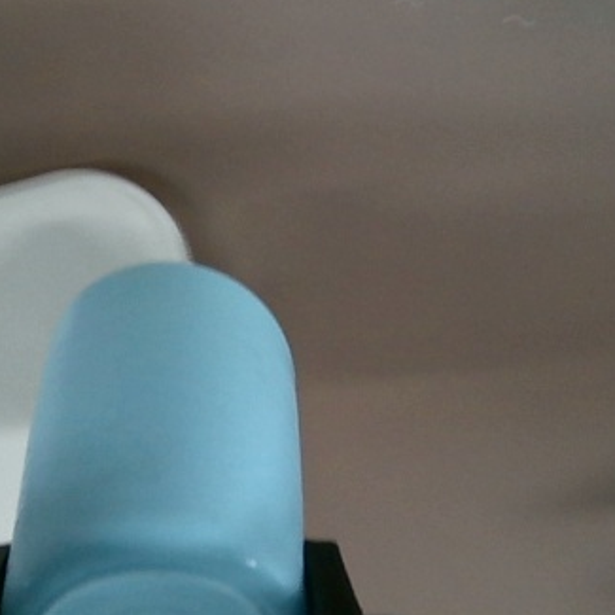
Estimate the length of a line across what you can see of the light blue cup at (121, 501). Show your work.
True span ≈ 5.3 cm
Opposite edges: (19, 501), (299, 501)
Span in the image = 299 − 19 = 280 px
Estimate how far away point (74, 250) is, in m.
0.264
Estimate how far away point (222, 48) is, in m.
0.241
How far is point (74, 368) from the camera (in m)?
0.160
